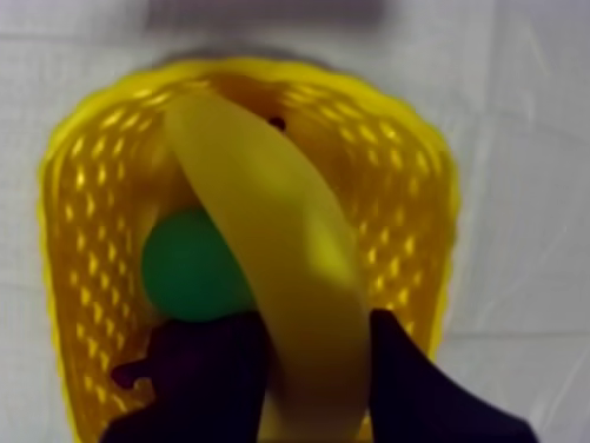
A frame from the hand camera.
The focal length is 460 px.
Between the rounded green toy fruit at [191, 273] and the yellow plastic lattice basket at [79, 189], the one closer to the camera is the yellow plastic lattice basket.
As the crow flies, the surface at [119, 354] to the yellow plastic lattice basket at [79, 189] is 93 mm.
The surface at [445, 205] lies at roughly 198 mm from the camera.
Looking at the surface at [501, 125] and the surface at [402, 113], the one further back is the surface at [501, 125].
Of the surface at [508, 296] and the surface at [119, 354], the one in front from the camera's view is the surface at [119, 354].
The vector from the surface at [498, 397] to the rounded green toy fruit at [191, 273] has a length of 295 mm.
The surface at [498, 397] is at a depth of 354 mm.
